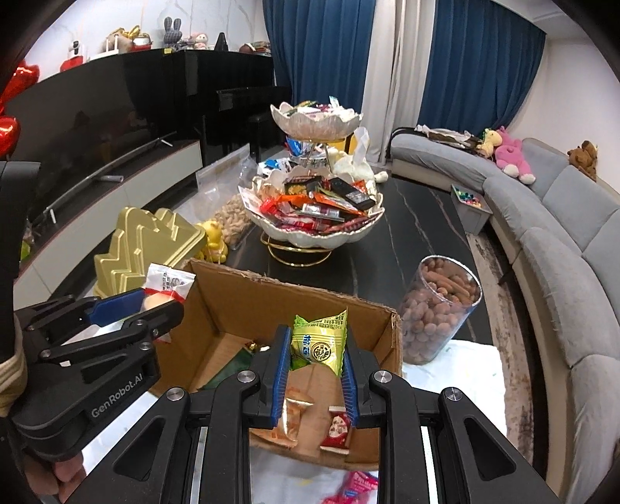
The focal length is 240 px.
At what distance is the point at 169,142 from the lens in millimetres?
1315

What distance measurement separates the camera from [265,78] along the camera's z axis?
6.351 feet

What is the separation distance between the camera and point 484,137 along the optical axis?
1610 millimetres

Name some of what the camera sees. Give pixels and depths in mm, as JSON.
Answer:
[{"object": "nut jar", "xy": [438, 306], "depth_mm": 258}, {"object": "green packet", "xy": [319, 341], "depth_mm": 107}]

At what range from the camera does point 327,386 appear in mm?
290

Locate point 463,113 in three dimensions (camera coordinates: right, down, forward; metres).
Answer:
(1.513, -1.550, 1.678)

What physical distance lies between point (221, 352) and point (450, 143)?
2.030 meters

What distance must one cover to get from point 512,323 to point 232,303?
125.0cm

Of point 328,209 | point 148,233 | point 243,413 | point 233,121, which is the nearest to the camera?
point 243,413

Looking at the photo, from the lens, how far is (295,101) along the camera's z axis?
2077mm

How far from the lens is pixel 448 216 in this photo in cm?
69.6

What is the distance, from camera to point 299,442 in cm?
23.6

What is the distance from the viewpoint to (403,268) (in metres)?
0.494

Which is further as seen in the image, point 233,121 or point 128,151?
point 233,121

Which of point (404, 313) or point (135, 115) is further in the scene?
point (135, 115)

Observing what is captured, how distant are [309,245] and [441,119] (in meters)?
2.408

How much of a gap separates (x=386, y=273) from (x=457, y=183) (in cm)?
149.3

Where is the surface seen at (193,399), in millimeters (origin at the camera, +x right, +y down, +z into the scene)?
(-41, 45, 65)
